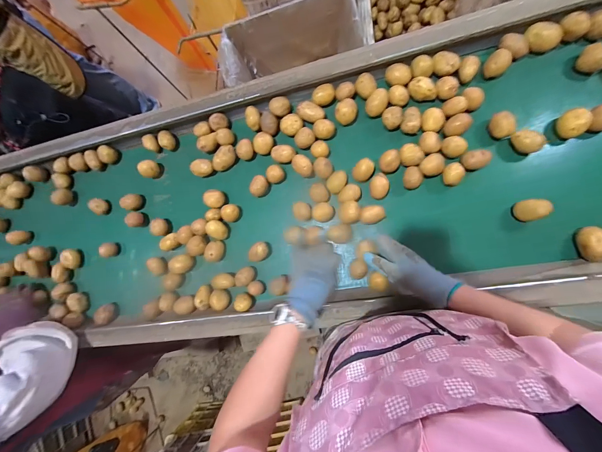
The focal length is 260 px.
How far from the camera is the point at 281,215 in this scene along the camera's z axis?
74.3 centimetres

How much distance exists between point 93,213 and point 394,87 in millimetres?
899

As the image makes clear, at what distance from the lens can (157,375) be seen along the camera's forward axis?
6.461 feet

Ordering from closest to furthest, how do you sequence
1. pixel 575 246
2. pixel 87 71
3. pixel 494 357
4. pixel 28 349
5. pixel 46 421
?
pixel 494 357, pixel 575 246, pixel 28 349, pixel 46 421, pixel 87 71

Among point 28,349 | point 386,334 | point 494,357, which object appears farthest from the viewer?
point 28,349

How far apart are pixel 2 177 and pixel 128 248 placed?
1.495 feet

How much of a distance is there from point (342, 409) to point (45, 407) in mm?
787

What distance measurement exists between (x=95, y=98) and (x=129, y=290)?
119.9 cm

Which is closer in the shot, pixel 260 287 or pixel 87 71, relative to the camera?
pixel 260 287

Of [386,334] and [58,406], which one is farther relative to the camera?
[58,406]

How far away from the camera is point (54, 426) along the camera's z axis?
2.309 ft

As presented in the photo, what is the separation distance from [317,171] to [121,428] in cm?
261.1

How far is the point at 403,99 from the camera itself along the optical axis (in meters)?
0.564

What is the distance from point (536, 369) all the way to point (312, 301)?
33.5 cm

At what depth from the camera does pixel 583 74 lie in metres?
0.529

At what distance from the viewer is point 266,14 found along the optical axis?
2.528ft

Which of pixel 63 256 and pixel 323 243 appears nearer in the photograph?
pixel 323 243

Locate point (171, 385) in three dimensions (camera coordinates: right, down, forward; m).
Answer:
(-0.959, 1.178, 1.928)

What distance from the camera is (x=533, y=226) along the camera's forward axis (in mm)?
507

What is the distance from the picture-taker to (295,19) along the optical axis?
78.7 centimetres

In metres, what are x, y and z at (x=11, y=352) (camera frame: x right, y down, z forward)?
(-0.698, 0.305, 0.628)

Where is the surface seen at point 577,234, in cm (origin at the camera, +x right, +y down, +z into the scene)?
(52.1, 1.5, 48.9)

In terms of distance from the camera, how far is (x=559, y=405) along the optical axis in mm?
195
